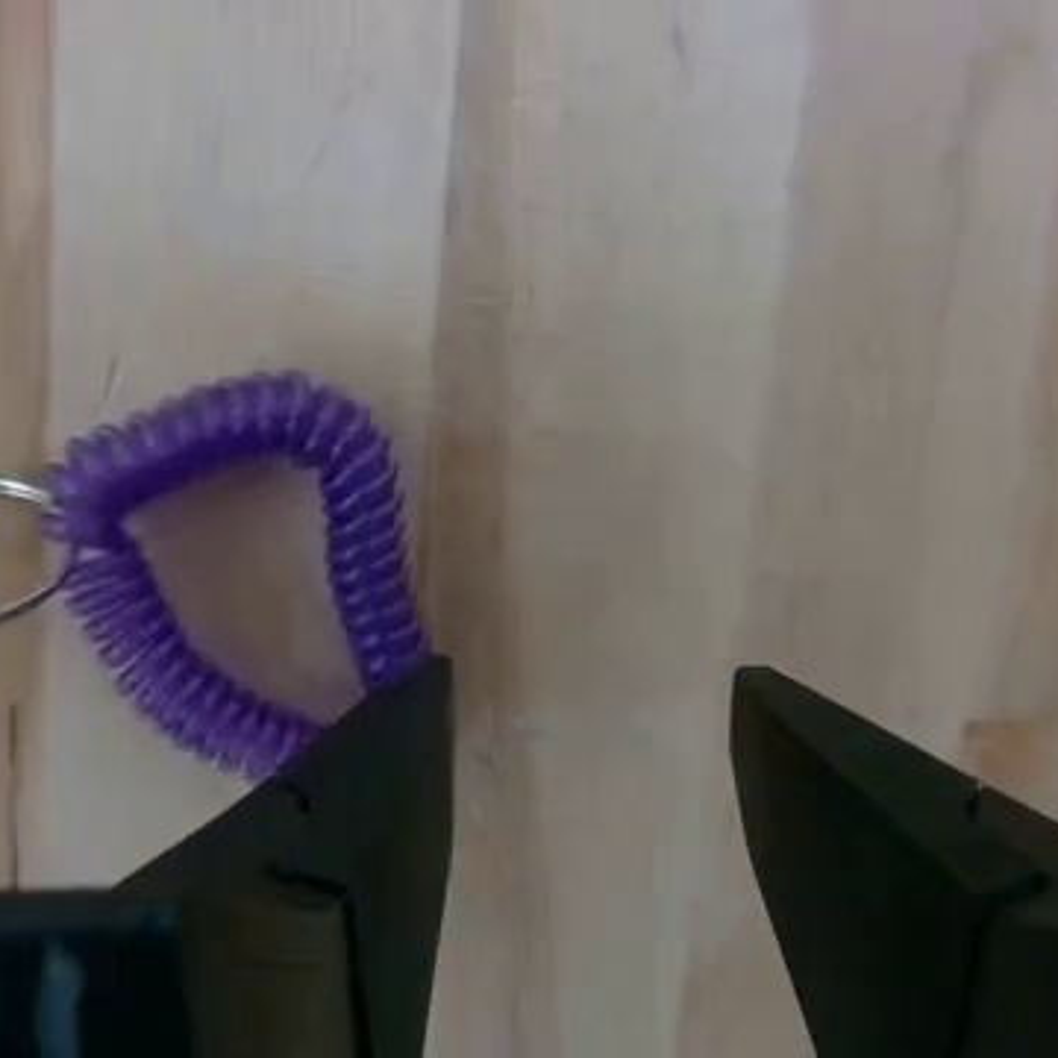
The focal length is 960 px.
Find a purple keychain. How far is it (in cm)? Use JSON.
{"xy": [265, 415], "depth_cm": 11.1}
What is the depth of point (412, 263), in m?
0.118
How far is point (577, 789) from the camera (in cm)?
14.0
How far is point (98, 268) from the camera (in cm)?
10.7
